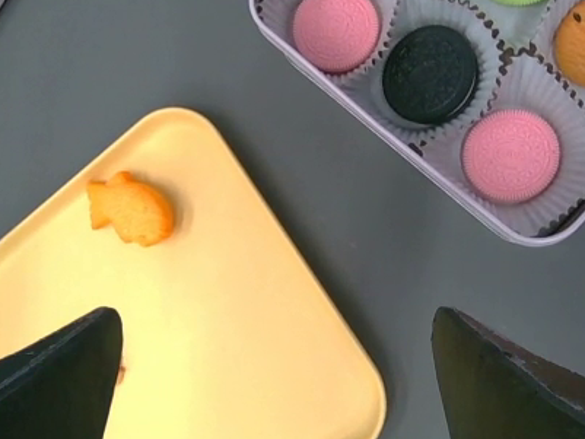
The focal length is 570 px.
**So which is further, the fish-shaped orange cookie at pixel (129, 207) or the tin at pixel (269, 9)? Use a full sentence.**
In terms of distance to the camera, between the fish-shaped orange cookie at pixel (129, 207) and the tin at pixel (269, 9) the larger belongs to the fish-shaped orange cookie.

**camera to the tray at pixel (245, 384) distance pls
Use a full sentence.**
In camera coordinates, the tray at pixel (245, 384) has a depth of 320 millimetres.

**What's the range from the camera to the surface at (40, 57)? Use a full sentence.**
Along the camera's viewing axis, the surface at (40, 57) is 365 millimetres out.

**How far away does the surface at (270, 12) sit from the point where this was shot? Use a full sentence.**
Relative to the camera, the surface at (270, 12) sits at a depth of 283 millimetres.

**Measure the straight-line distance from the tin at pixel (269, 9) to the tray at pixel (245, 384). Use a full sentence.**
Measured in 3D, the distance from the tin at pixel (269, 9) to the tray at pixel (245, 384) is 200 millimetres.

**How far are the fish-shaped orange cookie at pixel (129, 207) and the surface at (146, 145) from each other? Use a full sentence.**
Measured point to point, the fish-shaped orange cookie at pixel (129, 207) and the surface at (146, 145) are 40 millimetres apart.

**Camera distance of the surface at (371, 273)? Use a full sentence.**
The surface at (371, 273) has a depth from the camera of 304 millimetres.

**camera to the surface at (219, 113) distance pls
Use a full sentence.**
The range from the camera to the surface at (219, 113) is 330 millimetres.

